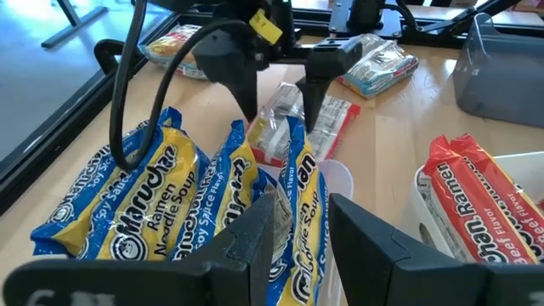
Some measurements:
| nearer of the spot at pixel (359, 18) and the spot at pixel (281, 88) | spot at pixel (281, 88) |
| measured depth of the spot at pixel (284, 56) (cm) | 27.4 |
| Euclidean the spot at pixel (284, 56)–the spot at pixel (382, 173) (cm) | 17.0 |
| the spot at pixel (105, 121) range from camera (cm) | 37.9 |
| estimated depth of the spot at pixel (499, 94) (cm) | 34.4 |
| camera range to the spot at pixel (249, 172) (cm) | 20.5 |
